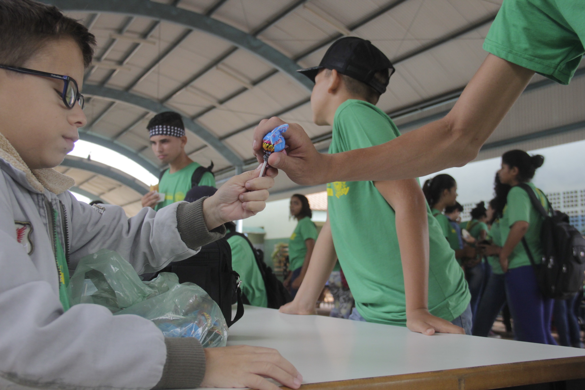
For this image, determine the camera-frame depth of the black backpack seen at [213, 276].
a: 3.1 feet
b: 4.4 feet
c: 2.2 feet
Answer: b
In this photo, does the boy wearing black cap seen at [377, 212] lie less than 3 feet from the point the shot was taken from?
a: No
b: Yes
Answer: a
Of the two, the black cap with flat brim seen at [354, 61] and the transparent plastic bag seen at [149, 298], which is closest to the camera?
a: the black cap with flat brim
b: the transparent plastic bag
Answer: b
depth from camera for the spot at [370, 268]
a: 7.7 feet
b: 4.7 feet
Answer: b
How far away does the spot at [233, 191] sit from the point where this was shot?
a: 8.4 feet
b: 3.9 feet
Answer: b
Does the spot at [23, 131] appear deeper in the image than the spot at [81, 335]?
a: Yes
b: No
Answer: a
